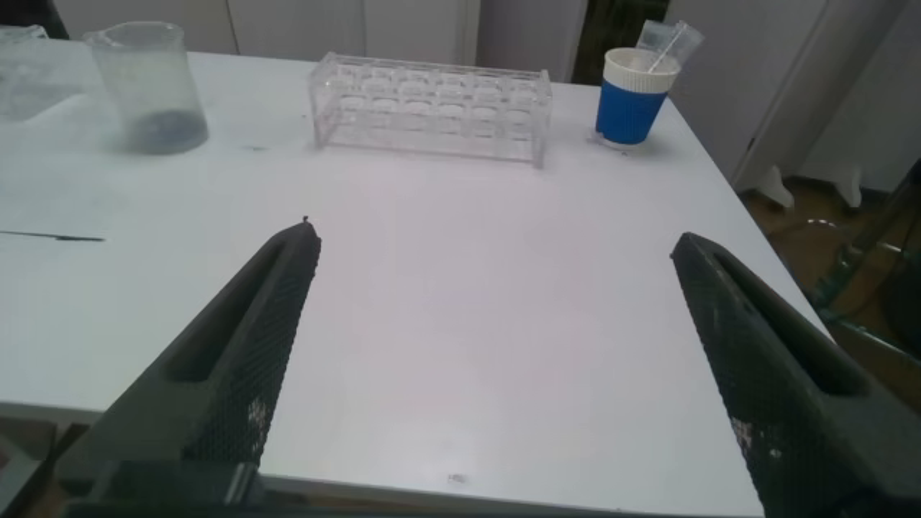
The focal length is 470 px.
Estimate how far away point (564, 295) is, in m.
0.347
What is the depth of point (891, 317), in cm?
127.3
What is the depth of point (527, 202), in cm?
43.5
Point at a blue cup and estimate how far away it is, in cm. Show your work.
Pixel: (635, 88)
Edges: (631, 145), (644, 49)
Size in the image = √((644 − 631)² + (145 − 49)²) = 97 px
Physical size ≈ 10.0 cm
Depth = focal length × physical size ÷ size in the image = 470 × 10.0 ÷ 97 = 48.5 cm
